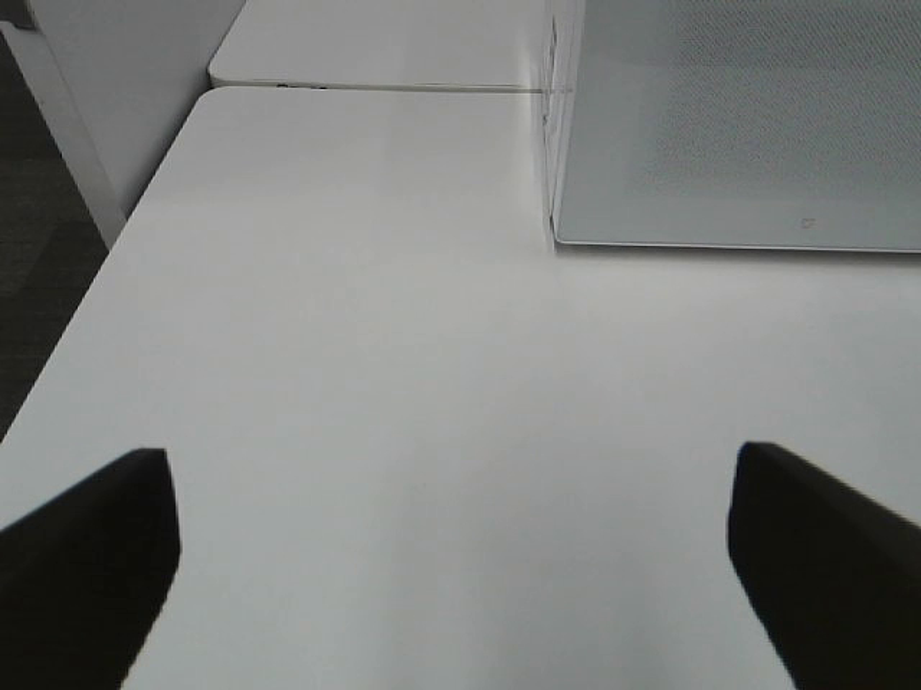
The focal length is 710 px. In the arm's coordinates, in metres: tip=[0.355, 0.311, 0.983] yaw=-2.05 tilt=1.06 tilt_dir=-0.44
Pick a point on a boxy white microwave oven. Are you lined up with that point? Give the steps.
Boxy white microwave oven: at (750, 131)
Where the gripper would land if lowered straight down: below the picture
Gap right in the picture ~ 0.168 m
Gap up in the picture ~ 0.301 m
Picture right, in the arm's axes = (cos(yaw), sin(yaw)) = (cos(-2.05), sin(-2.05)) = (-0.461, -0.887)
Picture up, in the arm's axes = (-sin(yaw), cos(yaw)) = (0.887, -0.461)
Move = gap right * picture right + gap up * picture up = 0.168 * (-0.461, -0.887) + 0.301 * (0.887, -0.461) = (0.190, -0.288) m
Goal = tip + move = (0.355, 0.311) + (0.190, -0.288) = (0.545, 0.023) m
Length of the move = sqrt(0.190**2 + (-0.288)**2) = 0.345 m
Lined up (within 0.02 m)? 0.345 >= 0.02, so no
